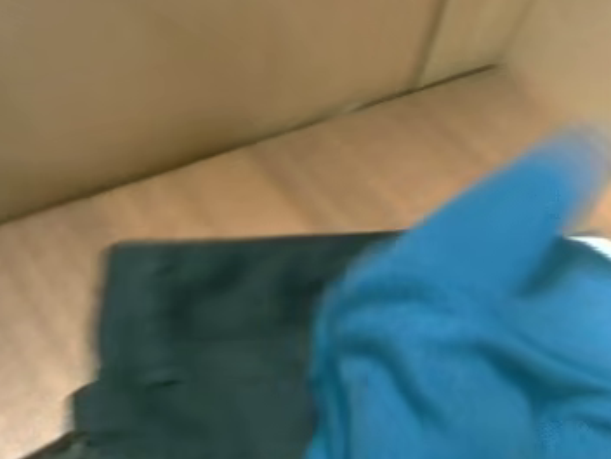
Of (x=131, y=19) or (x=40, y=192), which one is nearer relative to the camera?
(x=131, y=19)

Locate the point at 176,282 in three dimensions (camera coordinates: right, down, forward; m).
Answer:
(-0.072, 0.030, 0.329)

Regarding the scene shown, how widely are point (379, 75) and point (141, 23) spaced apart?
0.200 meters

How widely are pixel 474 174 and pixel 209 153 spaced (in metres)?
0.202

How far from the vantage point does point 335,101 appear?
0.449m

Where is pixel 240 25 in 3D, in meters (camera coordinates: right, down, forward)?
(-0.038, -0.122, 0.350)

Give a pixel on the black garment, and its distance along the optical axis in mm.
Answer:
[203,348], 306 mm

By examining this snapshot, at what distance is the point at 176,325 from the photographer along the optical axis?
1.025ft

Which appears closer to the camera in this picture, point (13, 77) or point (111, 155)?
point (13, 77)

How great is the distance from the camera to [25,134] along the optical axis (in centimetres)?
33.0

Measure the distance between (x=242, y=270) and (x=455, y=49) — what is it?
0.282 meters

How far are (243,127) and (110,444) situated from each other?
0.234 m

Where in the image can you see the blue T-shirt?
[559, 385]

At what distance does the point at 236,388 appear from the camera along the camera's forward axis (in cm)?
29.3

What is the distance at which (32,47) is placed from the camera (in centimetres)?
29.7

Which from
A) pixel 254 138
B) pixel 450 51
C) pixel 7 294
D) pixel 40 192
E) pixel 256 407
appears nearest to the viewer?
pixel 256 407

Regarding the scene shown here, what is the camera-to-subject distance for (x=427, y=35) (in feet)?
1.471

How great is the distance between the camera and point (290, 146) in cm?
42.5

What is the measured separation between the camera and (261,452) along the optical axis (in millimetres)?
274
